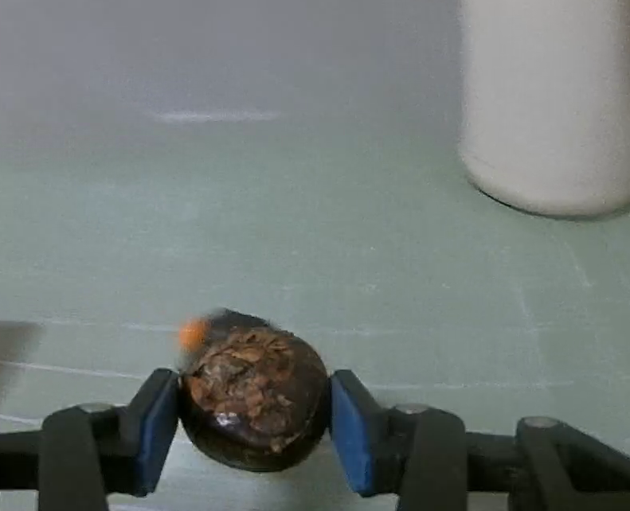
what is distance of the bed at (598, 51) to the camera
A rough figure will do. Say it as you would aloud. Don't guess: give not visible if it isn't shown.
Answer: not visible
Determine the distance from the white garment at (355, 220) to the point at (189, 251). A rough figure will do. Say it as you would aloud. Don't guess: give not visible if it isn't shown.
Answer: not visible
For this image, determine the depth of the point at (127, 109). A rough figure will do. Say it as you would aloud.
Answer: forty-seven centimetres
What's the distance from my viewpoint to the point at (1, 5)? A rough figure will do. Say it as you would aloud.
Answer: forty-three centimetres
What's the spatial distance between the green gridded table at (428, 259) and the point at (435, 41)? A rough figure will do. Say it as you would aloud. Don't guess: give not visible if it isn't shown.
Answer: nineteen centimetres
